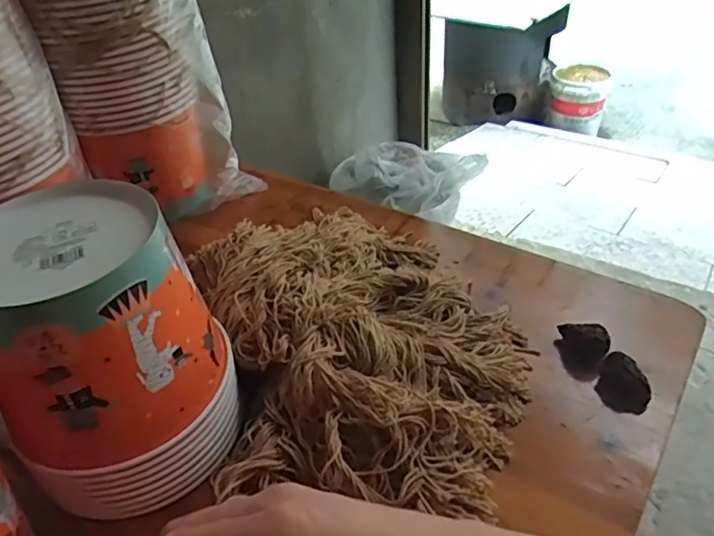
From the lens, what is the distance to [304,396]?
1.395 ft

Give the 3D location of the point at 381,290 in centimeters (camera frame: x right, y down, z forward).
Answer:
(2.2, 2.0, 52.0)

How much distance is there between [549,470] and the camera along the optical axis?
429mm

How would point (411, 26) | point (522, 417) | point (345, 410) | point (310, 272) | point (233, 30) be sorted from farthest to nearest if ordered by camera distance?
point (411, 26)
point (233, 30)
point (310, 272)
point (522, 417)
point (345, 410)

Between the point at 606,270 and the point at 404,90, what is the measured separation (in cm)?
76.3

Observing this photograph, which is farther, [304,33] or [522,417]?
[304,33]

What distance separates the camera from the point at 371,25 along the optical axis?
140.8 centimetres

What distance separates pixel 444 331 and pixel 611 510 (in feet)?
0.576

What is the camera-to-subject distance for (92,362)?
342mm

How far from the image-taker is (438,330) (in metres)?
0.489

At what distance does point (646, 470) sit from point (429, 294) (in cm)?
21.8

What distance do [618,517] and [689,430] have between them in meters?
0.938

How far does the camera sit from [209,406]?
0.422 meters

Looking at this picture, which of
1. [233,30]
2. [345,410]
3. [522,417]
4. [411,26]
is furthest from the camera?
[411,26]

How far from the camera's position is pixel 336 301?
489 millimetres

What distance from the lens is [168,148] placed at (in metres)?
0.657

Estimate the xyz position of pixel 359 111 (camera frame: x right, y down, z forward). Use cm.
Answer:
(0.7, -39.7, 148.5)

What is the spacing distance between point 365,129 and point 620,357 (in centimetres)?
115.0

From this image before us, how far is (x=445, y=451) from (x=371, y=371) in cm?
8.5

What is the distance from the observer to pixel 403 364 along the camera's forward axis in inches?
17.86

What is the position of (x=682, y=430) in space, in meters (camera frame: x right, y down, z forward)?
(0.656, 0.328, 1.182)

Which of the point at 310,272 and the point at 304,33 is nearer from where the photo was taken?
the point at 310,272

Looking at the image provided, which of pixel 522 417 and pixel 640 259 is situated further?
pixel 640 259
